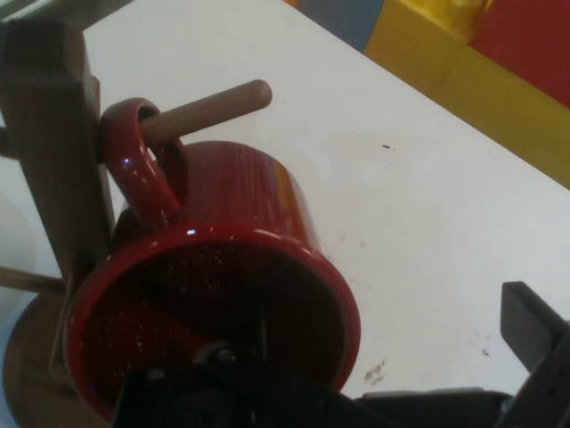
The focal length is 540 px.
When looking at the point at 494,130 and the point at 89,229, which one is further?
the point at 494,130

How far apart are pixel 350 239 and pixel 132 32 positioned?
1.061 ft

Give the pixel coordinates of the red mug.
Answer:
[240,223]

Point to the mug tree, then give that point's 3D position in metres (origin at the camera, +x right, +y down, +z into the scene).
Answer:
(49, 152), at (-0.077, -0.020, 0.178)

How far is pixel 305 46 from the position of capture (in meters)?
0.632

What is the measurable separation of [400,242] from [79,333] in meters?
0.374

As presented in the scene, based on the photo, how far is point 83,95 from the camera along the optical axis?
6.47 inches

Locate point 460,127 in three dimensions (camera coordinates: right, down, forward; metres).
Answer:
(0.200, -0.098, 0.620)

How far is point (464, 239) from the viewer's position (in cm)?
53.3

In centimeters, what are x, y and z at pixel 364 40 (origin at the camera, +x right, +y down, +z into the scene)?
(14.2, -31.0, 97.2)

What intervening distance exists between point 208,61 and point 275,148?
12.8 centimetres

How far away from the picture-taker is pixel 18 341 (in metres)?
0.388

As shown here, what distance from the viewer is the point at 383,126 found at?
59.3cm

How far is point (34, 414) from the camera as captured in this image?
0.371 metres

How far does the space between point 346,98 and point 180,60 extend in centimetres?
18.6

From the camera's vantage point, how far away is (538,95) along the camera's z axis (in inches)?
33.83

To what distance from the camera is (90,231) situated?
22.1 cm

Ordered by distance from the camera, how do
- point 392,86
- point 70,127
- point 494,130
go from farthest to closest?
point 494,130 → point 392,86 → point 70,127

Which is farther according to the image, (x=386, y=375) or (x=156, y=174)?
(x=386, y=375)
